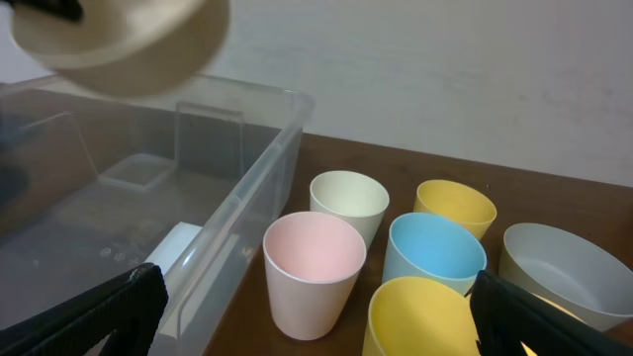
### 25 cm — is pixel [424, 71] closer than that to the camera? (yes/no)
No.

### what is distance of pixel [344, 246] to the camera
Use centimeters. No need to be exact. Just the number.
26

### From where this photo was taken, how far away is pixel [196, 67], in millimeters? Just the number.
236

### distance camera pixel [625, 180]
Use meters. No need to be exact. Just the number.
0.58

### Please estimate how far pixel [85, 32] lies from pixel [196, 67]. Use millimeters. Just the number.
143

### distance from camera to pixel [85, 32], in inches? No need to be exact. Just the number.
11

